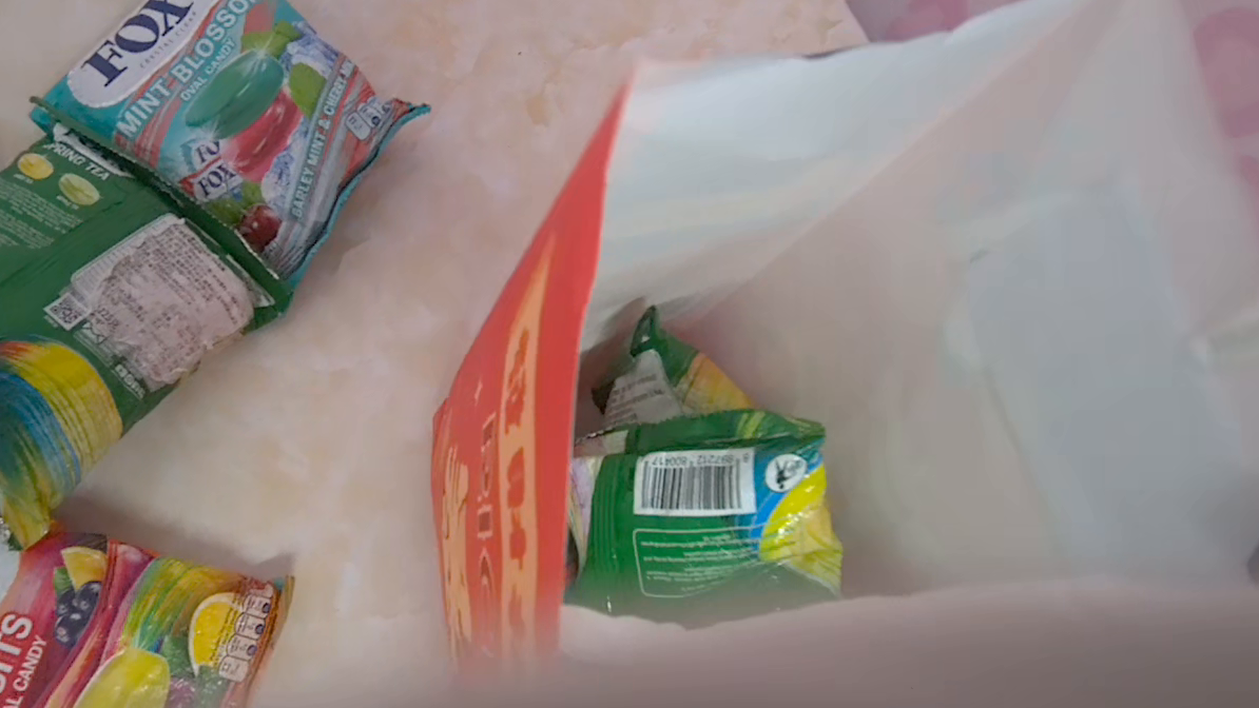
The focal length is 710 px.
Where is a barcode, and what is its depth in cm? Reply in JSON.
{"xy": [688, 485], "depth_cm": 21.1}
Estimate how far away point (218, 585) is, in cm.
30.4
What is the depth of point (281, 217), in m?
0.343
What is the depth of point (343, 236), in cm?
37.4
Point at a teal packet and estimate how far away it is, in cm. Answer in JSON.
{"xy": [210, 90], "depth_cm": 34.2}
